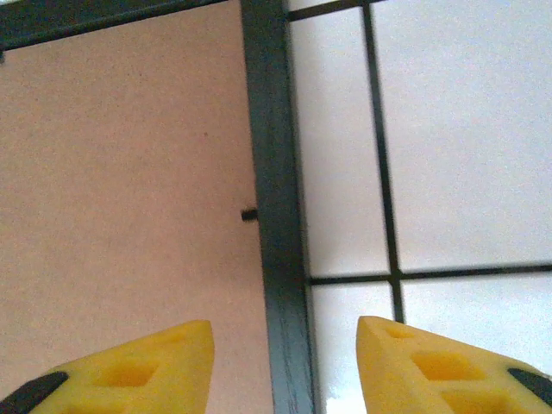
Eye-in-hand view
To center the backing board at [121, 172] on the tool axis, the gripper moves 0.067 meters to the left and 0.023 meters up.
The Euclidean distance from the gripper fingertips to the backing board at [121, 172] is 0.096 meters.
